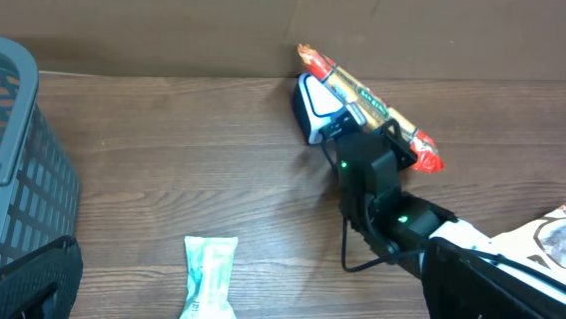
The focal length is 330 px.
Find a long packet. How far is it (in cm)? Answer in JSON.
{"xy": [371, 112], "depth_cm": 54.3}
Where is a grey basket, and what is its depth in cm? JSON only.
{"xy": [3, 187], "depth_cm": 29.6}
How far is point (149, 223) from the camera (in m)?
0.544
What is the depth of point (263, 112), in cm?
66.8
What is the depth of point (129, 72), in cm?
67.5
